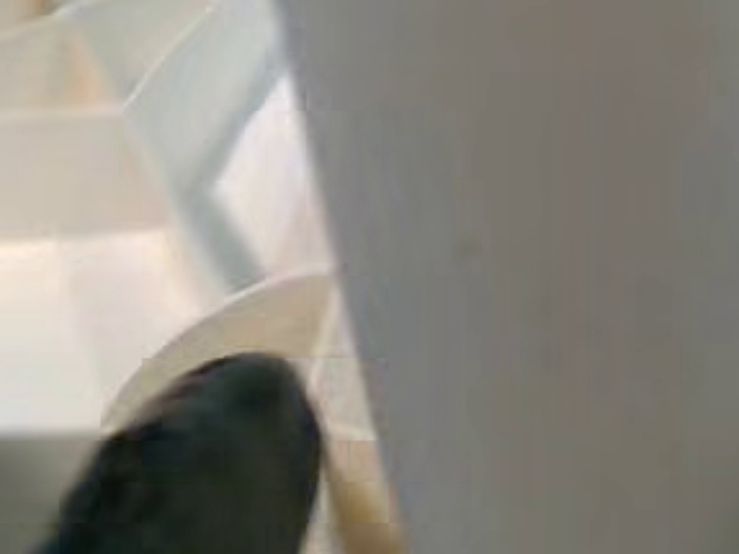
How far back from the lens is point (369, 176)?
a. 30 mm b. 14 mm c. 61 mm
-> c
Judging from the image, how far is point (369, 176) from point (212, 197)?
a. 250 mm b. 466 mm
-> a
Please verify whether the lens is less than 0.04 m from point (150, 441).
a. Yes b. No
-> b
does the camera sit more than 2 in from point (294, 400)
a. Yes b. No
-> a
